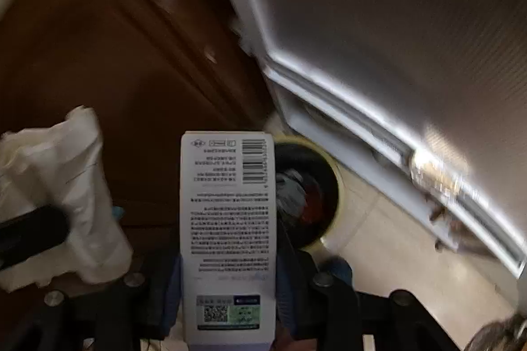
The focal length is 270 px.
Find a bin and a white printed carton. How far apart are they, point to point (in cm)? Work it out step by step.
Bin: at (309, 193), depth: about 67.9 cm
White printed carton: at (226, 229), depth: about 9.8 cm
Gap across the image: about 22.4 cm
Depth gap = 67.9 - 9.8 = 58.1 cm
Distance = sqrt(gap across the image^2 + depth gap^2) = sqrt(22.4^2 + 58.1^2) = 62.3 cm
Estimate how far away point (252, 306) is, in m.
0.091
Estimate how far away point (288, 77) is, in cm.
38.2
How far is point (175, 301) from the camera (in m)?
0.082
